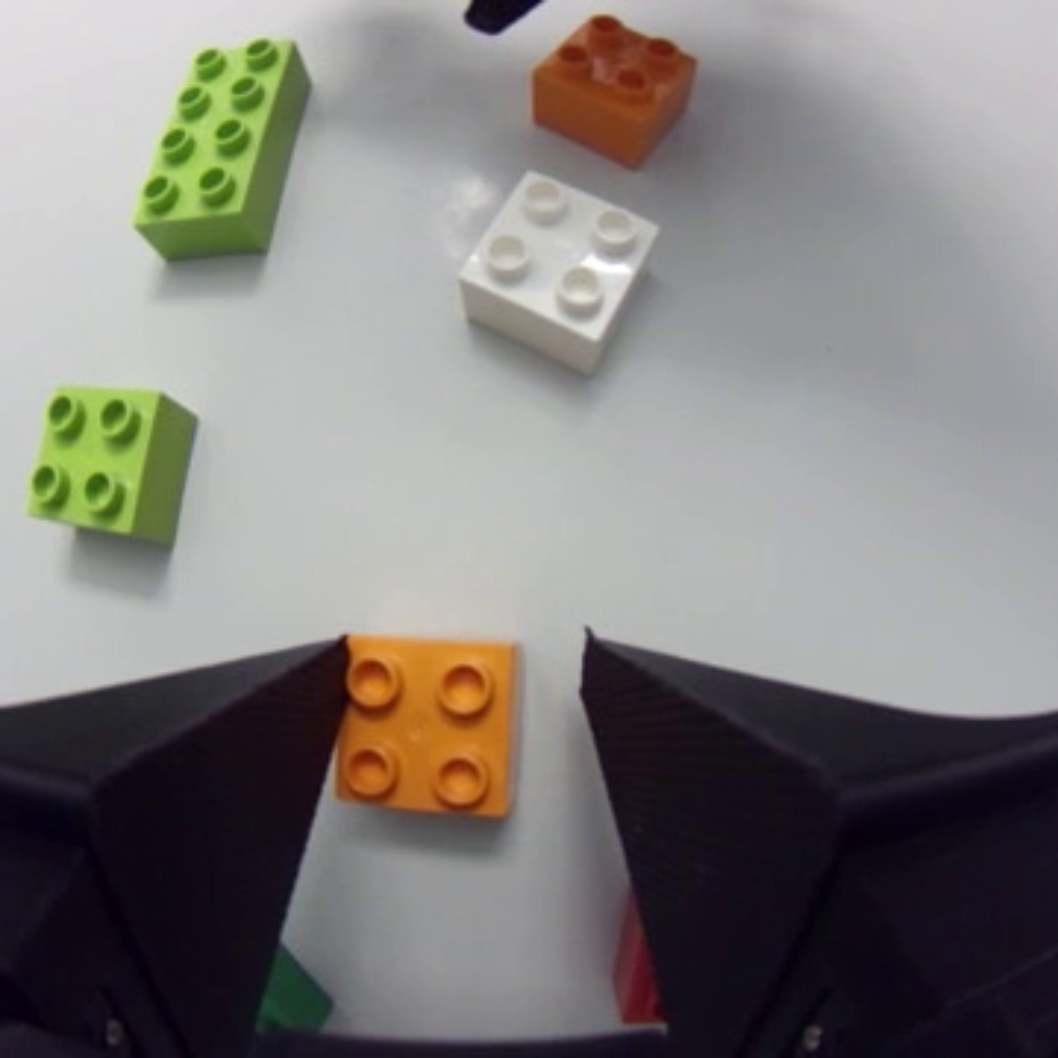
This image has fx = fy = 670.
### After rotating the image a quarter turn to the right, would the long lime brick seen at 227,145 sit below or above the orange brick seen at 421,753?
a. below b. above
b

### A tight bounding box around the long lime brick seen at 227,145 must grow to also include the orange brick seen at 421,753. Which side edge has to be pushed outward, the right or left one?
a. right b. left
a

